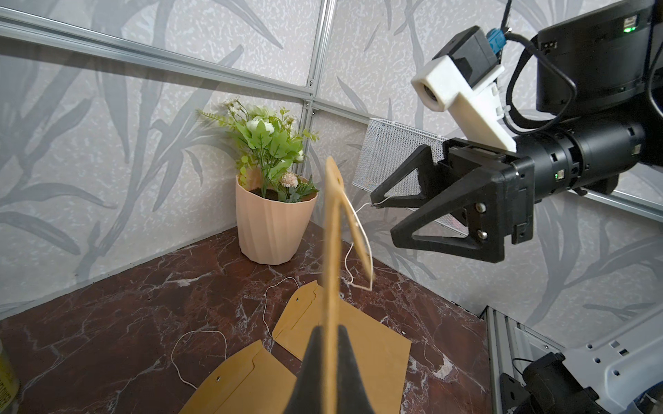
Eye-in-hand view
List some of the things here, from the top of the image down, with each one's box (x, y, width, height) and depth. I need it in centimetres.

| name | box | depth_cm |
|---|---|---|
| green artificial plant | [199, 98, 119, 105] | 52.0 |
| white metal mesh panel | [352, 118, 115, 117] | 67.0 |
| pink flower pot | [236, 178, 81, 87] | 52.9 |

